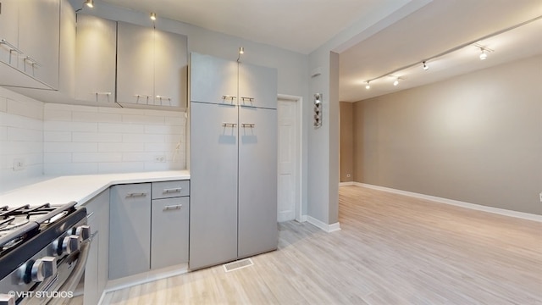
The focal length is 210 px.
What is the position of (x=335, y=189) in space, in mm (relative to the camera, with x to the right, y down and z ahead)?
(968, 551, 3113)

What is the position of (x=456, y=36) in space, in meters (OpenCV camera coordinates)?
(2.61, -1.63, 2.93)

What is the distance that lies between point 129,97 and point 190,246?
157 centimetres

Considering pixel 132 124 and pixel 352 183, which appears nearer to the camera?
pixel 132 124

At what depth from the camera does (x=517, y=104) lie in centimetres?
369

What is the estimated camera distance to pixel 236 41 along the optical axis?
289cm

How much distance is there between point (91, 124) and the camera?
216 centimetres

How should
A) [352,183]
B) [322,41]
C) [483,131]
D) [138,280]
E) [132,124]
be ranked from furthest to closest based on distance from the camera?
[352,183]
[483,131]
[322,41]
[132,124]
[138,280]

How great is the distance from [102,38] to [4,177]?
1365 millimetres

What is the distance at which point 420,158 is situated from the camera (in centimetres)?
518

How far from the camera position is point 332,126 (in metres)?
3.05

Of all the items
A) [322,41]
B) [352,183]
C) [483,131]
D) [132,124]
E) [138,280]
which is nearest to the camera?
[138,280]

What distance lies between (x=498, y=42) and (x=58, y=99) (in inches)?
219

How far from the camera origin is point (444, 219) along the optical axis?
11.9 ft

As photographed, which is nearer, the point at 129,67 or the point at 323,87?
the point at 129,67

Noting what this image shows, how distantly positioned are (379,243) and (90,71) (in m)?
3.70

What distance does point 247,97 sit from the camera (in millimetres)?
2277

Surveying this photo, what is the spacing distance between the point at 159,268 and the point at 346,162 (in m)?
6.20

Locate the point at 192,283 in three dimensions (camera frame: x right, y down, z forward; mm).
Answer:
(-714, 1192, 1898)

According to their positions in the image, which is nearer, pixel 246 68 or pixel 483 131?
pixel 246 68

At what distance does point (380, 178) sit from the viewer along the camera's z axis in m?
6.19

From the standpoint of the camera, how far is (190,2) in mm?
2191

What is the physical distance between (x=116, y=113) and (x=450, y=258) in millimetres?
4005
